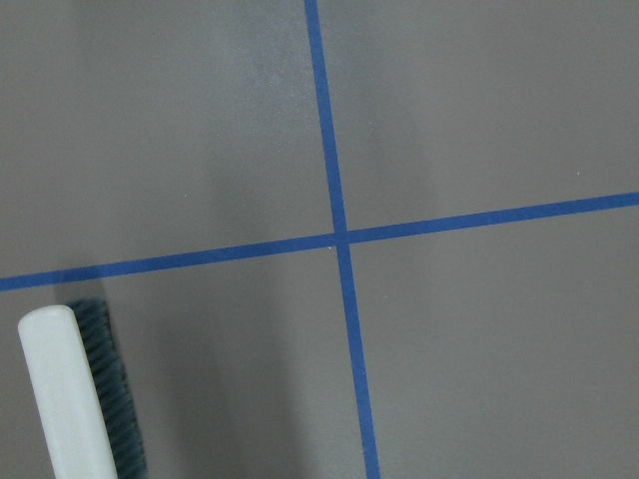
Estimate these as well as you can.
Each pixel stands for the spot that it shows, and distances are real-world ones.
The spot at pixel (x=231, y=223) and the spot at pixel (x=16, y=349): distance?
19.3 cm
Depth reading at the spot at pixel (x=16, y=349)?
35.5 cm
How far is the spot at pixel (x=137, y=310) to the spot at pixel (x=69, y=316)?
5.8 cm
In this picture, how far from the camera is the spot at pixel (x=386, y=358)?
34.6 cm
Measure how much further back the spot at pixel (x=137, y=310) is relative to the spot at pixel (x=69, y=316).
5.3 cm
